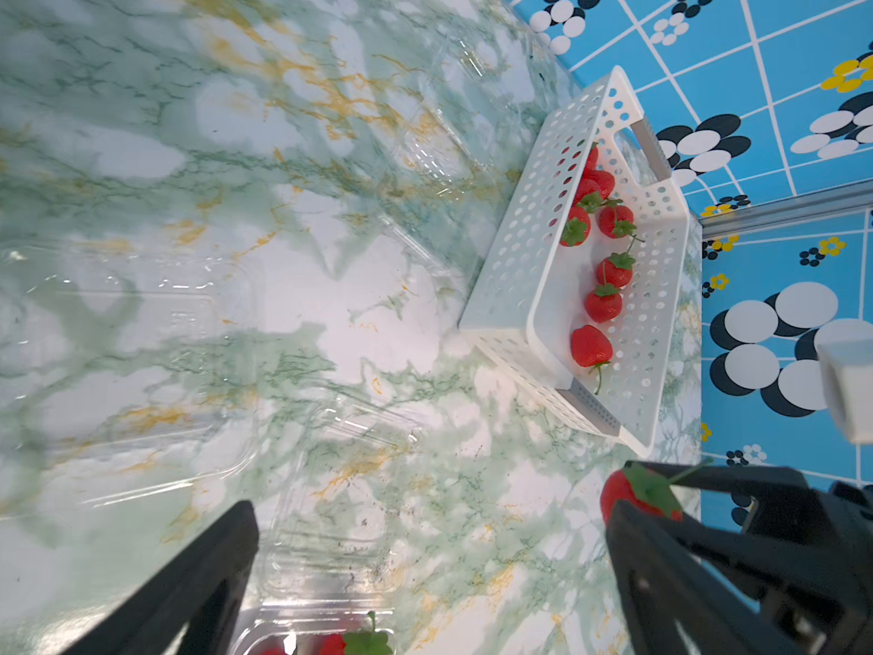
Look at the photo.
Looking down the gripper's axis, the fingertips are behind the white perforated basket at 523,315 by 164 millimeters.
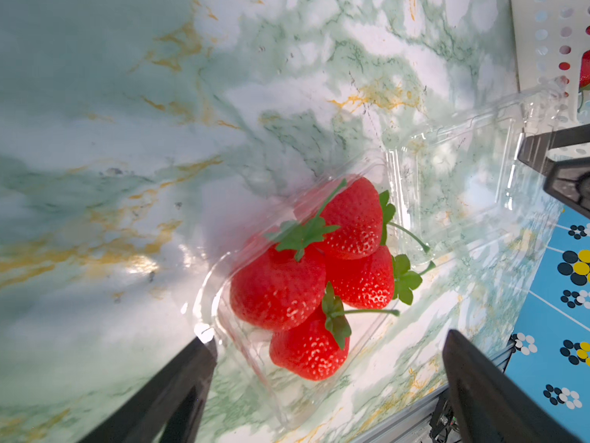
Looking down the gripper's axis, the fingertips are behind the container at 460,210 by 166 millimeters.
